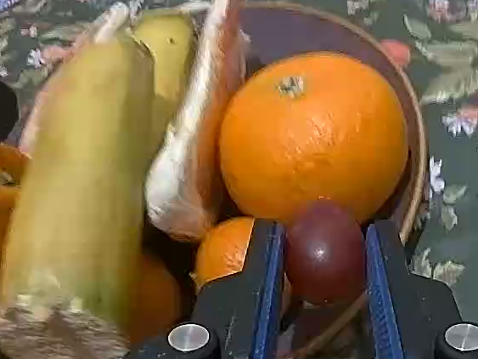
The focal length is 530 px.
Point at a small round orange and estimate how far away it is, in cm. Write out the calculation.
Pixel: (312, 128)
Edges: (220, 138), (407, 136)
Span in the image = sqrt((407 - 220)**2 + (138 - 136)**2) = 187 px
Actual span ~ 5.8 cm
Depth = focal length * actual span / span in the image = 530 * 5.8 / 187 = 16.4 cm
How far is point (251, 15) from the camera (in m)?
0.256
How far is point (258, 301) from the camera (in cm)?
8.7
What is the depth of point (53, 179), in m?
0.124
